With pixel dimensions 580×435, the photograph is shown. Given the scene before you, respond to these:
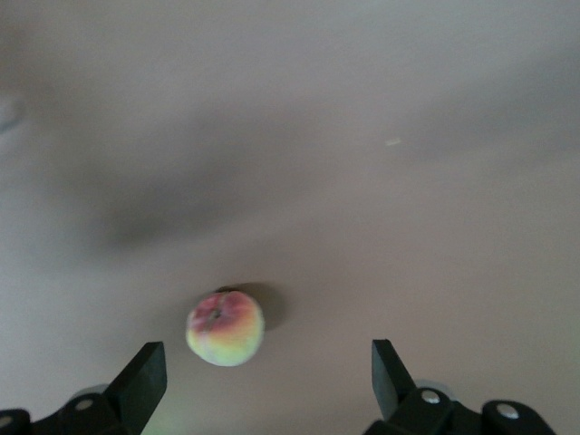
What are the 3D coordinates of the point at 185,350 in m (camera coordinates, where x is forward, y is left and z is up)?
(0.438, 0.134, -0.165)

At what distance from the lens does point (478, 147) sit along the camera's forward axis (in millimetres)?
304

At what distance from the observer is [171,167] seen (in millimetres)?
332

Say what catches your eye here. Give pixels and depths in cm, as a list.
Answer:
- peach (225,328): 34.6 cm

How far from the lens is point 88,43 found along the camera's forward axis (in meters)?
0.289

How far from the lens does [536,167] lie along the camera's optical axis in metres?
0.307

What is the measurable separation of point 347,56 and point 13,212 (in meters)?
0.372

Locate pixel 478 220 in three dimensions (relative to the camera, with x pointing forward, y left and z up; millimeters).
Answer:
(333, -178, -2)

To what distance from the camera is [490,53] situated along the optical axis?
0.272 meters

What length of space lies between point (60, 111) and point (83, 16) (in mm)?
86

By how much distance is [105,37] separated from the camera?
0.938 feet

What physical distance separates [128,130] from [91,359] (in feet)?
1.063

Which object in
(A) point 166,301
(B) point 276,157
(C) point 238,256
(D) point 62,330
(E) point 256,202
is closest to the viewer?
(B) point 276,157

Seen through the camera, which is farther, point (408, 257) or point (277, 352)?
point (277, 352)

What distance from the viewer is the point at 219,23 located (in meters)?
0.277

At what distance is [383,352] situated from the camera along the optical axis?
0.440ft

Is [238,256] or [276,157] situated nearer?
[276,157]

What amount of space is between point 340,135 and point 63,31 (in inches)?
9.67
